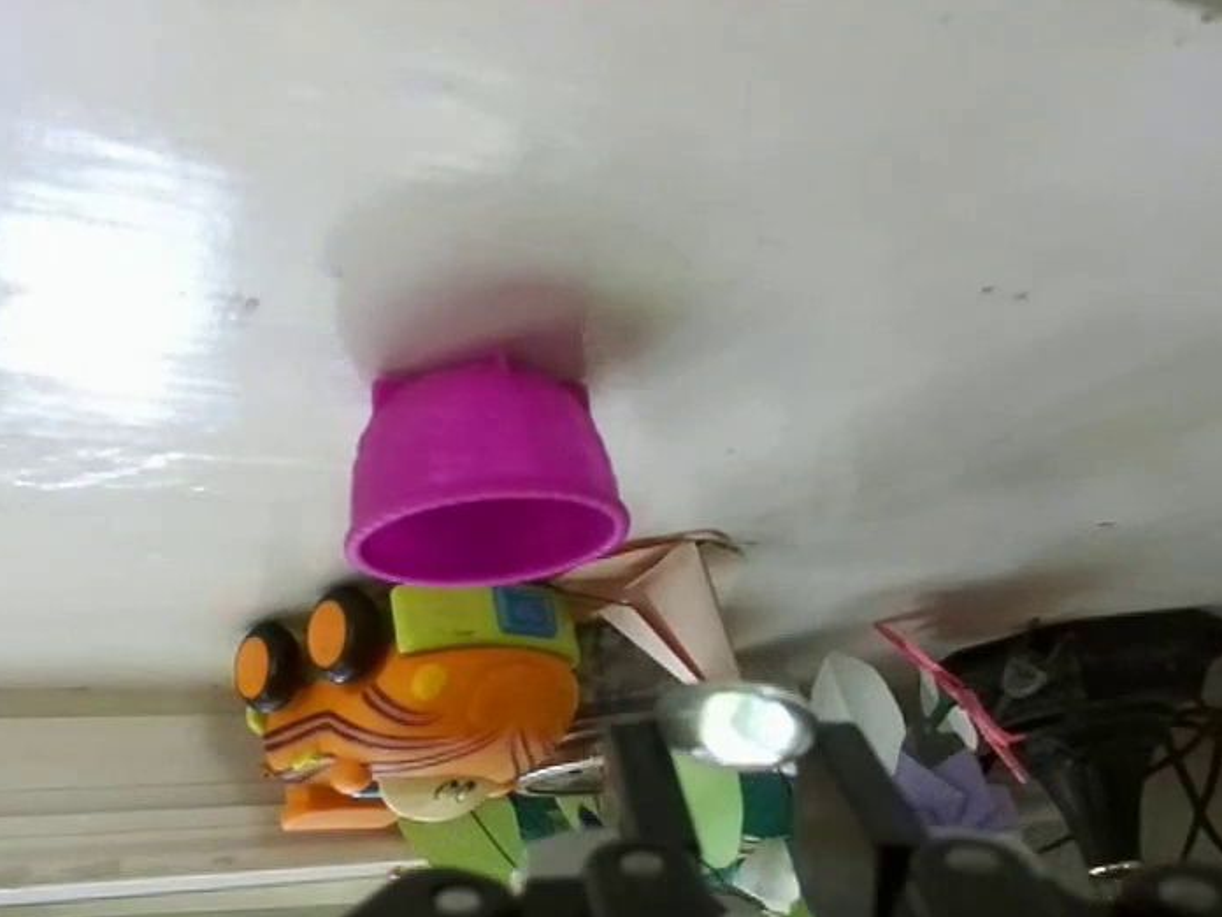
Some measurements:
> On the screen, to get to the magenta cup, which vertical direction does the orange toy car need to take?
Up
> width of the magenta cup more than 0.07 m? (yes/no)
No
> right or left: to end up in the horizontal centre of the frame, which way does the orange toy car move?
Right
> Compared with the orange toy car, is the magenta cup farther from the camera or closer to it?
Closer
